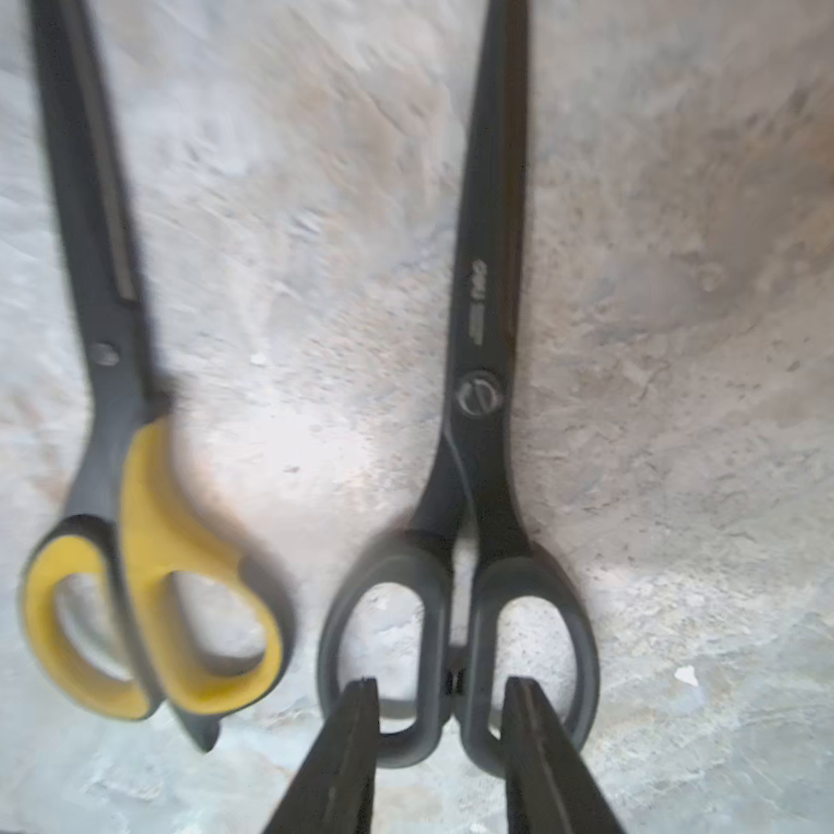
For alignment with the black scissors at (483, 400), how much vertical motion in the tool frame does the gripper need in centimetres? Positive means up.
4.0
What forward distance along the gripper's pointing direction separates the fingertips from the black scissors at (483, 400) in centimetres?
3.5
